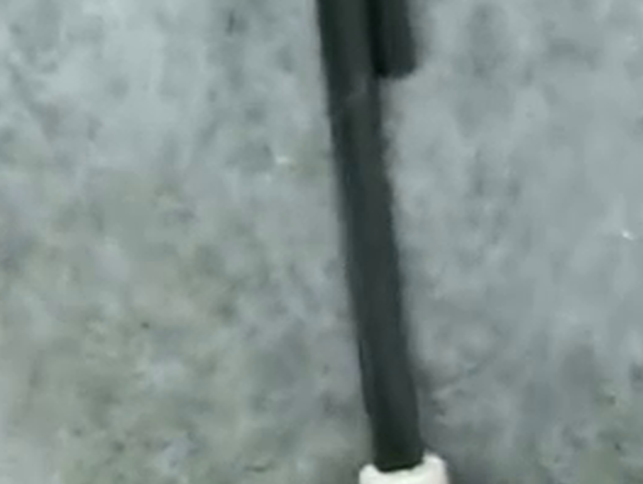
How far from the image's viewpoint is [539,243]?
0.12m

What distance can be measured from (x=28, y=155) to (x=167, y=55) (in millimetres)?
18

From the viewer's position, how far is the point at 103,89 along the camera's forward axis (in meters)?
0.11

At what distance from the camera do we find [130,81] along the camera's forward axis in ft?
0.37

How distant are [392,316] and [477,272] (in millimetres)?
11

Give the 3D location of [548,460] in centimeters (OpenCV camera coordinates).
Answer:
(2.7, 2.6, 13.0)

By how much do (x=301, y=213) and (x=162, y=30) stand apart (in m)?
0.02

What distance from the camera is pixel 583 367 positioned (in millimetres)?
127

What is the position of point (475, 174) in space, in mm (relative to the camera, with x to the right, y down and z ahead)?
(16, -7, 119)

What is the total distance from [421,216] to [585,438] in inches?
1.37

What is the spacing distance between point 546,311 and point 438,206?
0.02 metres

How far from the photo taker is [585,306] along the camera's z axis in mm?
124

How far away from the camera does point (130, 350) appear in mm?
122

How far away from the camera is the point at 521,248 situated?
122 mm

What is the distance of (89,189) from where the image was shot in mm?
117

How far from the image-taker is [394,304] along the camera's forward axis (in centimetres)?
12.0

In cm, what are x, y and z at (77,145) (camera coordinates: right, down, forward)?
(-2.5, -1.0, 11.5)

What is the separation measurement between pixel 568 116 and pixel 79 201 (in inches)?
2.04
